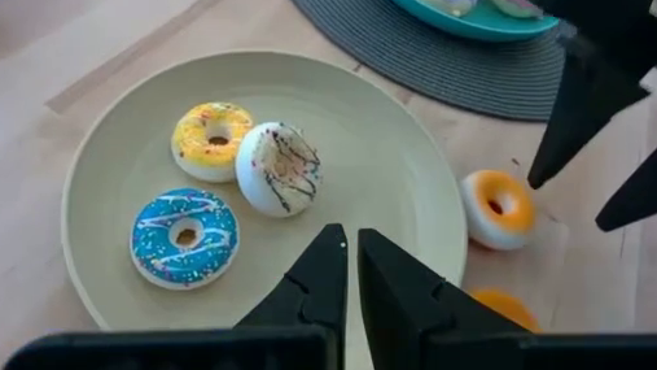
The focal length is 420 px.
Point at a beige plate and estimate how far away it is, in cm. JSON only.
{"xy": [419, 181], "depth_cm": 24.5}
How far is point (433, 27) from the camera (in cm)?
35.5
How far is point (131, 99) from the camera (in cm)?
22.7
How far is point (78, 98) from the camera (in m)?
0.246
